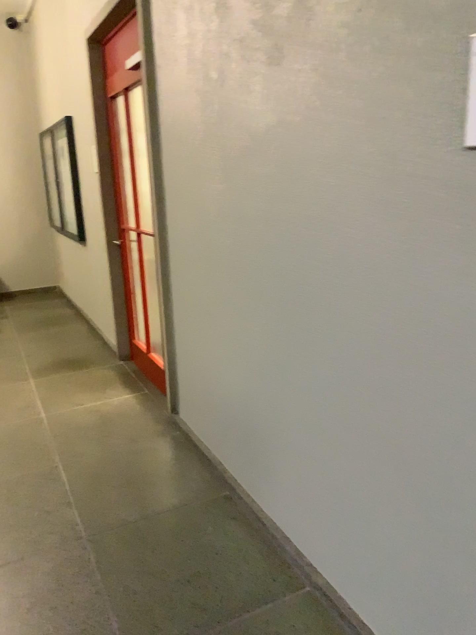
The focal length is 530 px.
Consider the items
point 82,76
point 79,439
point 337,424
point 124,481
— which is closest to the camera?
point 337,424

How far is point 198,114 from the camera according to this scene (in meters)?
2.29

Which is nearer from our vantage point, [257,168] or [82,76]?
[257,168]

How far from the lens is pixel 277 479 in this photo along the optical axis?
210cm

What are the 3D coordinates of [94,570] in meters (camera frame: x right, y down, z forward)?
(-0.55, 1.00, 2.01)

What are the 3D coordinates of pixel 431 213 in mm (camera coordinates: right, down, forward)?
(443, -221, 1197)

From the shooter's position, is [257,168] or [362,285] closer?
[362,285]

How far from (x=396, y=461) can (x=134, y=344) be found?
287 cm

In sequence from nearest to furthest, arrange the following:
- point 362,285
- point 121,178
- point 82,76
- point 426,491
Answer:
point 426,491
point 362,285
point 121,178
point 82,76

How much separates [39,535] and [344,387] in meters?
1.50

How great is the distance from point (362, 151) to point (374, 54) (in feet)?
0.75

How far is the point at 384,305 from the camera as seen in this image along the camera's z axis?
54.6 inches

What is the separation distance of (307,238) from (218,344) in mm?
926

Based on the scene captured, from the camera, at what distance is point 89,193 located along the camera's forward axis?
462 cm

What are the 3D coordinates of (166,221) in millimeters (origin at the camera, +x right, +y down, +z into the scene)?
(-382, -484, 2836)

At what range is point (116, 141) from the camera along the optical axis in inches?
149

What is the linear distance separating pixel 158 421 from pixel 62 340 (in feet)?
6.64

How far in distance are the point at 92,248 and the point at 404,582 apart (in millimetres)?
3980

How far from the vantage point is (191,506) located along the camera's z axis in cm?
240

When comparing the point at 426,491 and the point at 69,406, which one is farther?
the point at 69,406

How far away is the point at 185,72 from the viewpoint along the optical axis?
2.36 meters

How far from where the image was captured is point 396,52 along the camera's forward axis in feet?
4.01

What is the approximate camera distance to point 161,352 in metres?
3.36
